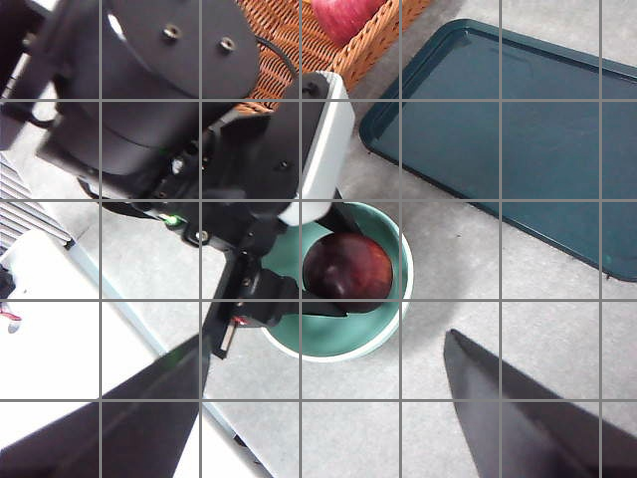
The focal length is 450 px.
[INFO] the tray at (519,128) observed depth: 14.7 inches.
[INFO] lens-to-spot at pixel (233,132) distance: 8.5 inches.
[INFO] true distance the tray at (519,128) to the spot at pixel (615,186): 3.4 inches.
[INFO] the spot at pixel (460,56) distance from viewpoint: 16.8 inches.
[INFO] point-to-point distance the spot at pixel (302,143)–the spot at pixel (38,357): 16.1 inches.
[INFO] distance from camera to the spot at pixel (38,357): 17.6 inches.
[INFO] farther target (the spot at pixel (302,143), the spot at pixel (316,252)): The spot at pixel (316,252).
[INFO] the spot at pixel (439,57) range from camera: 17.1 inches.
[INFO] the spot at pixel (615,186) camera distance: 12.9 inches.
